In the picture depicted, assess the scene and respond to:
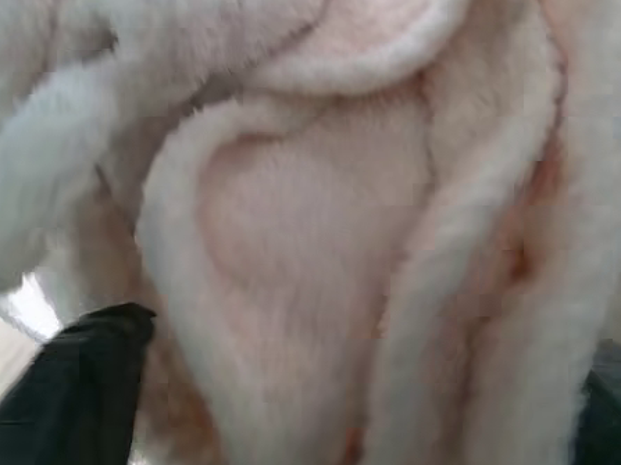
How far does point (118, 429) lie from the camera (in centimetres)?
7.2

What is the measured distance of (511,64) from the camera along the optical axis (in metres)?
0.08

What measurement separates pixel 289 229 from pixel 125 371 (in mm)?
30

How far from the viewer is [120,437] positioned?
0.07 m

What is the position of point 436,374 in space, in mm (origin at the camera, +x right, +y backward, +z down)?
(16, -68, 18)

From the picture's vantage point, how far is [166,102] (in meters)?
0.08

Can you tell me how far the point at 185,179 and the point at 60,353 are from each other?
0.094ft

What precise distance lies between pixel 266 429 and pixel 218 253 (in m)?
0.02

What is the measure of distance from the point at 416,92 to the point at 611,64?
0.96 inches

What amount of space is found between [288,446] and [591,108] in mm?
55

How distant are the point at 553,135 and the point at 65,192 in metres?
0.06

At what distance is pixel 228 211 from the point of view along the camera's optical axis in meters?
0.08

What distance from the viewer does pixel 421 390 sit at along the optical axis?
0.07m

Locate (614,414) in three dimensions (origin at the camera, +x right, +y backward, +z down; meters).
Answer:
(0.033, -0.062, 0.020)

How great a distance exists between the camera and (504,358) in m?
0.07

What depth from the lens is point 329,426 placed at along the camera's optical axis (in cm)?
7.0

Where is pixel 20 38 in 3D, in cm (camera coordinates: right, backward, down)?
(-4.2, -7.7, -2.8)

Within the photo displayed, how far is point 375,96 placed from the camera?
8.4cm
